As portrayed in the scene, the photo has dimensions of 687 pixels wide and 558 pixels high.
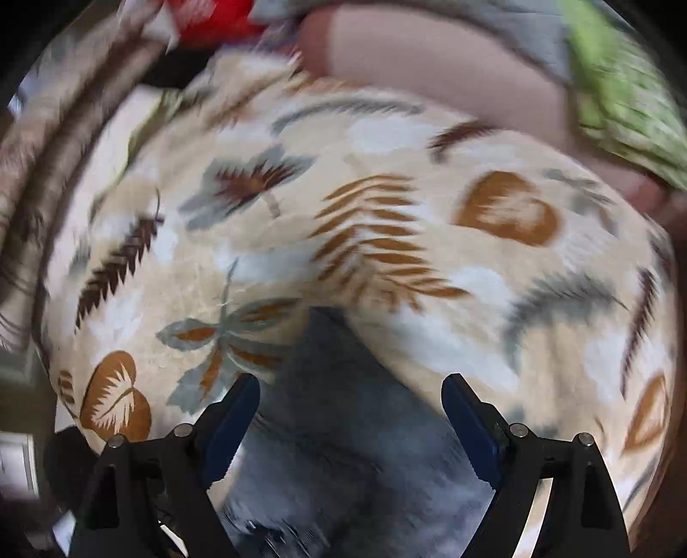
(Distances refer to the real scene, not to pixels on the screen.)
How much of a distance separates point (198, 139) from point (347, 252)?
1.036ft

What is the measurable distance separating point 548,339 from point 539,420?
78mm

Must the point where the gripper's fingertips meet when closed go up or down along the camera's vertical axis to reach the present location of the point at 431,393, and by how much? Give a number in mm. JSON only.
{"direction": "down", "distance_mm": 37}

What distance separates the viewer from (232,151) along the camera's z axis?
11.48 inches

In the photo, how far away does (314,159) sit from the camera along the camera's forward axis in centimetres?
27.6

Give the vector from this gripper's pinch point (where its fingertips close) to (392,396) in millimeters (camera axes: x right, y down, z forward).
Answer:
(34, 38, 67)

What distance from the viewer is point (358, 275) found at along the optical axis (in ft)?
0.76

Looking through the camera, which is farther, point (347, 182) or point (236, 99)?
point (236, 99)

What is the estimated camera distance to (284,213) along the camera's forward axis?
0.25 m

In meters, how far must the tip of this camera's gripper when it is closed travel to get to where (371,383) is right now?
0.08

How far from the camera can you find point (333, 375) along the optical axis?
204 millimetres

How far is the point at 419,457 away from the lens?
0.18 meters

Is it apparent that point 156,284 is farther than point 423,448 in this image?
Yes

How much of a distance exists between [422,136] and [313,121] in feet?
0.49

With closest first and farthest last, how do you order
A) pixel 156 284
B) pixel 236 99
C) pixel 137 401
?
pixel 137 401 < pixel 156 284 < pixel 236 99

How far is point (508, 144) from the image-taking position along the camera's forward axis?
0.28m

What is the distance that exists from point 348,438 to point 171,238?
283 millimetres

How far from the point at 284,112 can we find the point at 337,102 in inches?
3.23

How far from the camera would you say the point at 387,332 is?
215 millimetres

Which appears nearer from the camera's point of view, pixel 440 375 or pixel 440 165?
pixel 440 375

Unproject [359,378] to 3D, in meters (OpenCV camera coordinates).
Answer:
(0.009, 0.060, 0.203)

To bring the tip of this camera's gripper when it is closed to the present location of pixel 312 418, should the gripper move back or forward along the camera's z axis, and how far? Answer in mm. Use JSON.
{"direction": "forward", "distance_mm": 65}

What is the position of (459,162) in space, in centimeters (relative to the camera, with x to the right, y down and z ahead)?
(13.6, -17.0, 26.9)

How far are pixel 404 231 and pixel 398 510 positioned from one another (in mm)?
252

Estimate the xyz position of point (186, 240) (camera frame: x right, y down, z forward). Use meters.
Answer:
(-0.180, -0.069, 0.249)

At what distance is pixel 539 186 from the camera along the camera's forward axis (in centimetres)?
25.8

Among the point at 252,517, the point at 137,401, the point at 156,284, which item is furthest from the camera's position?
the point at 156,284
